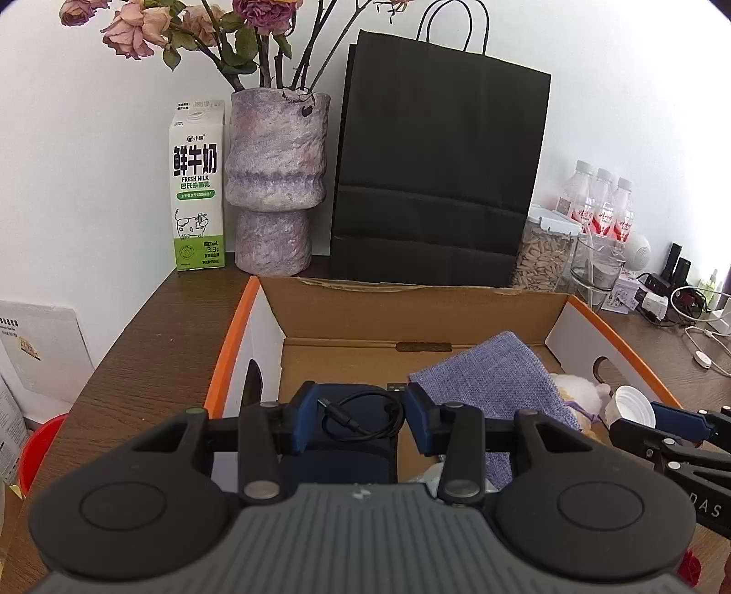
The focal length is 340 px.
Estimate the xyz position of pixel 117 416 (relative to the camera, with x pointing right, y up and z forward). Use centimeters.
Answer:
(-19.6, -8.8, 21.0)

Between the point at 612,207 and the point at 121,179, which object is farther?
the point at 612,207

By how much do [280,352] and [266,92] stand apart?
278mm

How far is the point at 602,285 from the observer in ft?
1.399

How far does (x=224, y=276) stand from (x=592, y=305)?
54.4 cm

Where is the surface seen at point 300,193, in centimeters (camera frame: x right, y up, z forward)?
(-7.4, 13.3, 38.5)

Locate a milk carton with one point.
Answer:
(197, 205)

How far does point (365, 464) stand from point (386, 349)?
0.163 m

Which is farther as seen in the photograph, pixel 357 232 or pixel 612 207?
pixel 612 207

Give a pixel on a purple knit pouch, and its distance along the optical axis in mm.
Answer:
(489, 384), 226 mm

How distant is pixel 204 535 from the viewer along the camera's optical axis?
43mm

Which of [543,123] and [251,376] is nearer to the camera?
[251,376]

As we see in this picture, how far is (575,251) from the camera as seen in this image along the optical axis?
443 millimetres

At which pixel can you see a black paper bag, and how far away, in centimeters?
(434, 172), 39.0 centimeters

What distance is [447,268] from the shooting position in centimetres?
45.0

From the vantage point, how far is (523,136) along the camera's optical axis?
358 mm

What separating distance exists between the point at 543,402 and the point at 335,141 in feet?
1.348

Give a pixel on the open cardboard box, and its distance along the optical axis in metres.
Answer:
(411, 310), 0.314 metres

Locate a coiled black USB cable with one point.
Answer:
(361, 415)

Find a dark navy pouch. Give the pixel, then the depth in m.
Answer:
(342, 461), 0.173 m

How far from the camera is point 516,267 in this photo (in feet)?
1.530

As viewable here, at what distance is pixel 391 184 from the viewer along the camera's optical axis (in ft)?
1.291

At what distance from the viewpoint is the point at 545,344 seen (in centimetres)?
35.6
